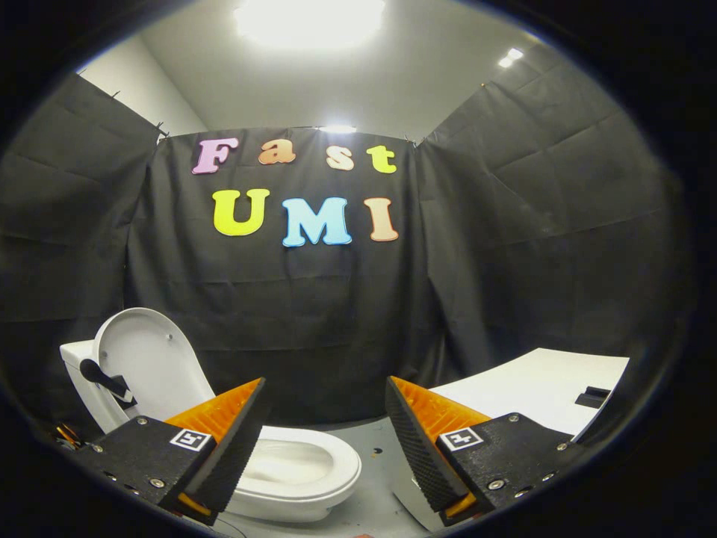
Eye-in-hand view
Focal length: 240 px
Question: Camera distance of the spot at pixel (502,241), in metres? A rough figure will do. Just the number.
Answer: 0.93

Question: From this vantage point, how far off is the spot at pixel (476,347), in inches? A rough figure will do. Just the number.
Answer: 37

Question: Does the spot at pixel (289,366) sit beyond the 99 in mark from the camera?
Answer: No

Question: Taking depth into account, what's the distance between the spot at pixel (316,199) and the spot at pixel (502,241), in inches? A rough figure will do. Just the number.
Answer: 38

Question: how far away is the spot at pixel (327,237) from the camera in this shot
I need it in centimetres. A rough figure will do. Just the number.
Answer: 123

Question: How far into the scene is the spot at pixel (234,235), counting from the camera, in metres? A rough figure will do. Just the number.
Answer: 1.09

